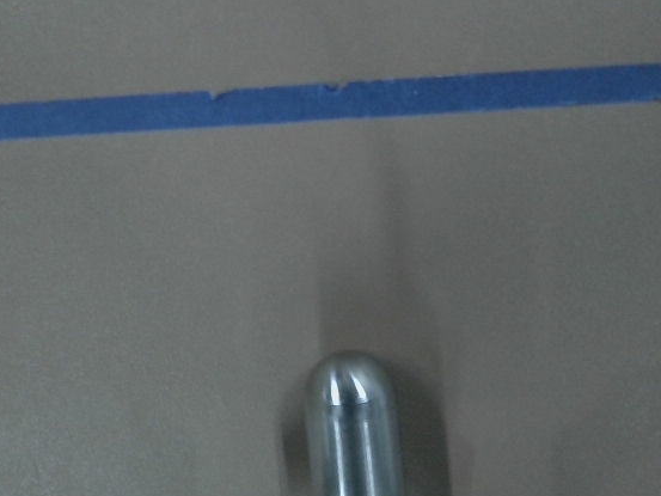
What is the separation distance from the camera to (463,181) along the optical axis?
152 mm

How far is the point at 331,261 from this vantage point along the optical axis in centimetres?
15.7

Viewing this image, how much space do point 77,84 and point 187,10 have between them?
0.120 ft

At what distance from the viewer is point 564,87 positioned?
0.148m

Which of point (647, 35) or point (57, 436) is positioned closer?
point (647, 35)

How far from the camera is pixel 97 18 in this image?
0.150 metres

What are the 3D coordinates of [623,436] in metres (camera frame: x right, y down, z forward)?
(0.085, 0.055, 0.161)

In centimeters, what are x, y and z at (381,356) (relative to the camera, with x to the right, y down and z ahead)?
(1.5, 3.1, 16.0)

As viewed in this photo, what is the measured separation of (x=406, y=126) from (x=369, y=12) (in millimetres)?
32

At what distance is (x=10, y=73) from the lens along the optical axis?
15.3cm

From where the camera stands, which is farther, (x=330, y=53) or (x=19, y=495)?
(x=19, y=495)

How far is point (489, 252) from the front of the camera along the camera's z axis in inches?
6.10

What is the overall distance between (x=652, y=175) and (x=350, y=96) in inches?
3.35

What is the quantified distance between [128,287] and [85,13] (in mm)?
76

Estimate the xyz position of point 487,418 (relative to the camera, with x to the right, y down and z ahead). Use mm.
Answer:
(45, 50, 161)

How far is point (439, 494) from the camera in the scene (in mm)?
165

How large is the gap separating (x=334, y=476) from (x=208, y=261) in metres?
0.068

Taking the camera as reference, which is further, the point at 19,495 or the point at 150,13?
the point at 19,495

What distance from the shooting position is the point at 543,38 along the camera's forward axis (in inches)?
5.77

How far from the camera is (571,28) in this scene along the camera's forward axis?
5.75 inches
